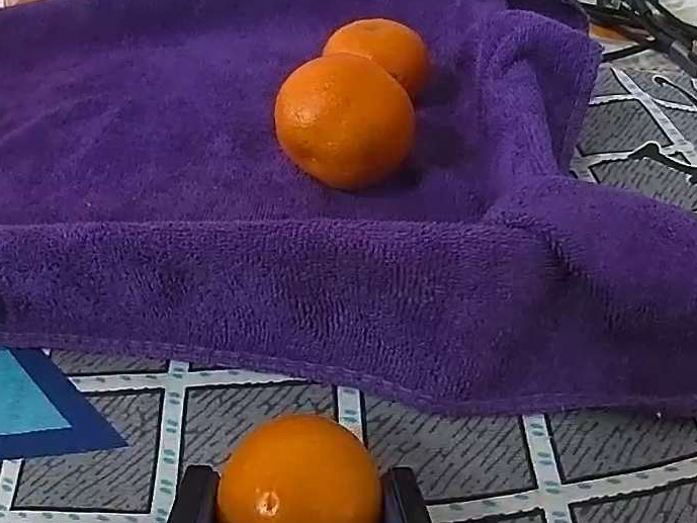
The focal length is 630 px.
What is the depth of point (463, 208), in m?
0.172
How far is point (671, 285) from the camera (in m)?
0.118
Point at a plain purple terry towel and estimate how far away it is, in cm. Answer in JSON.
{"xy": [120, 201], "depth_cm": 20.1}
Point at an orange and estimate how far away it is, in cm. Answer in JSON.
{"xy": [299, 489], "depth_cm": 10.1}
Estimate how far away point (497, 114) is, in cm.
16.6
